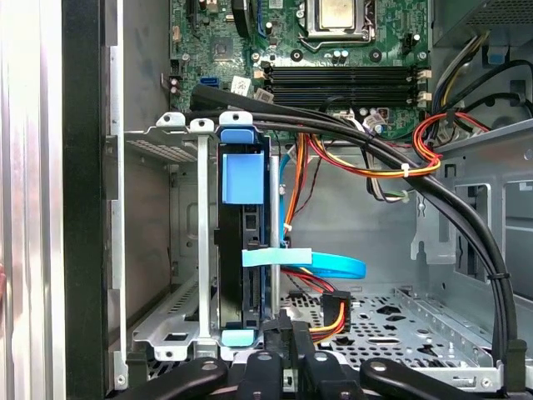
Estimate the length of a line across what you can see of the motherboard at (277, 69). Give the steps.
True size ≈ 23.4 cm
Edge pixels: (171, 69), (425, 69)
Size in pixels = 425 - 171 = 254 px
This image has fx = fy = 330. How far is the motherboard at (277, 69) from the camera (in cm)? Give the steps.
Depth = focal length × true size / size in pixels = 330 × 23.4 / 254 = 30.4 cm
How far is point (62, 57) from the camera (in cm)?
15.5
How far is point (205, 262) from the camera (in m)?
0.176
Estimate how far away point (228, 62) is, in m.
0.311
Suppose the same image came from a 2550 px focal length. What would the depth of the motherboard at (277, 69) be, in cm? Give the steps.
Depth = focal length × true size / size in pixels = 2550 × 23.4 / 254 = 234.9 cm
